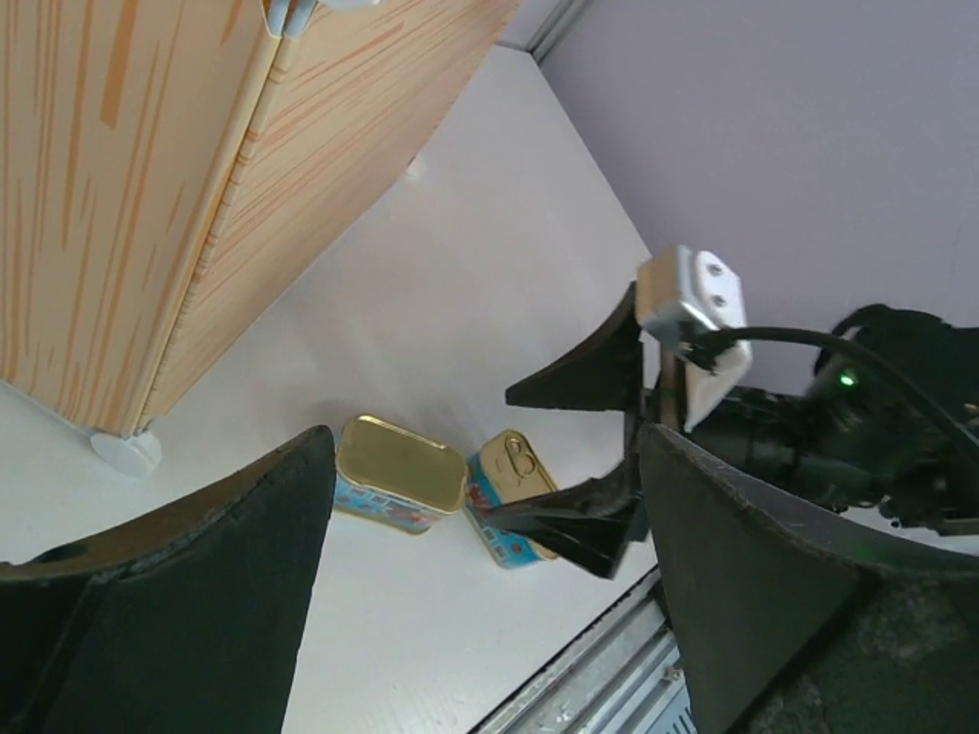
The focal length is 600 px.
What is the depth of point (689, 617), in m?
0.112
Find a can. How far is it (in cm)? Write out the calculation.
Location: (403, 480)
Opposite edges: (383, 522), (412, 433)
Size in the image = √((412 − 383)² + (522 − 433)²) = 94 px
True size ≈ 6.5 cm
Depth = focal length × true size ÷ size in the image = 600 × 6.5 ÷ 94 = 41.5 cm
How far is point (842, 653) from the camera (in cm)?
6.3
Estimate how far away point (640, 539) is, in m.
0.305
